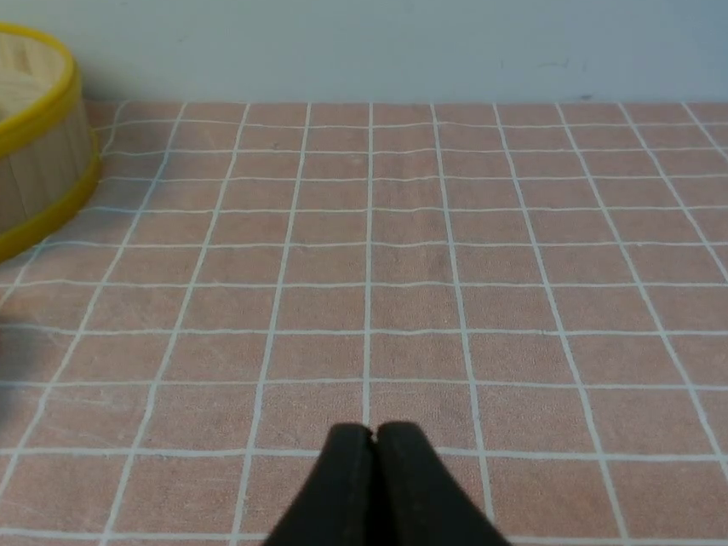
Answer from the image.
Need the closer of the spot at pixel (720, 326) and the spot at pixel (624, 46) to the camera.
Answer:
the spot at pixel (720, 326)
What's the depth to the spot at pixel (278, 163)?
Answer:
about 20.9 inches
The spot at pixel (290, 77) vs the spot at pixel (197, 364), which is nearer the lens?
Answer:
the spot at pixel (197, 364)
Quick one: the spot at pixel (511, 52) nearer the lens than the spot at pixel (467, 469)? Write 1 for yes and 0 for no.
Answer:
0
